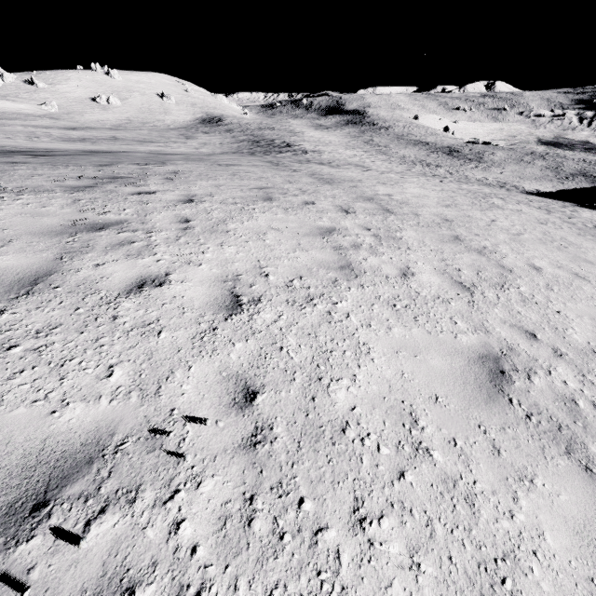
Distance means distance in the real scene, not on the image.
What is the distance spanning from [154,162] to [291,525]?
520 inches

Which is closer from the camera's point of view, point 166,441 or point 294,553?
point 294,553

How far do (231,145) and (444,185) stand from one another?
40.3 m

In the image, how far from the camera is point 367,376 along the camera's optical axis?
2969 millimetres

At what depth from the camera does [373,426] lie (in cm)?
250

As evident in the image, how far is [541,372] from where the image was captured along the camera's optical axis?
3.56 metres

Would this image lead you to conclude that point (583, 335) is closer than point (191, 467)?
No

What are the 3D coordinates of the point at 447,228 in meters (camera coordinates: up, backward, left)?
(2.14, -9.19, -4.61)

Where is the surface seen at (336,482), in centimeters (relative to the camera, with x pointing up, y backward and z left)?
(-127, -205, -27)

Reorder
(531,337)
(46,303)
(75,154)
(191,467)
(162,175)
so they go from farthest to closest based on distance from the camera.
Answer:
(75,154), (162,175), (531,337), (46,303), (191,467)

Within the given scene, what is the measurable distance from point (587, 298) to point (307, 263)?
5760 millimetres

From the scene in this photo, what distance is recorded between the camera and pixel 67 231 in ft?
14.5

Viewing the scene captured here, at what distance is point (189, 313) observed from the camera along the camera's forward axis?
3.30 meters

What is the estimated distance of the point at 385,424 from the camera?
2533mm

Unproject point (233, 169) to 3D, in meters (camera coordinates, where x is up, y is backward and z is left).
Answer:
(5.60, -12.93, 2.81)

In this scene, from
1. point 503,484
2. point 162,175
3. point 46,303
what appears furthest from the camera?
point 162,175

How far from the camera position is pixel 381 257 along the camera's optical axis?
584cm

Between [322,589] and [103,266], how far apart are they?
391cm

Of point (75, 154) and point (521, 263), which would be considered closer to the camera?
point (521, 263)

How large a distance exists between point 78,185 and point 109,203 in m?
1.62

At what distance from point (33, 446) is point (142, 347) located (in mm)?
1014

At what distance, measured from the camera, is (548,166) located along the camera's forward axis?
5134 cm

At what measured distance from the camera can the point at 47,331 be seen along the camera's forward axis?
2.71m
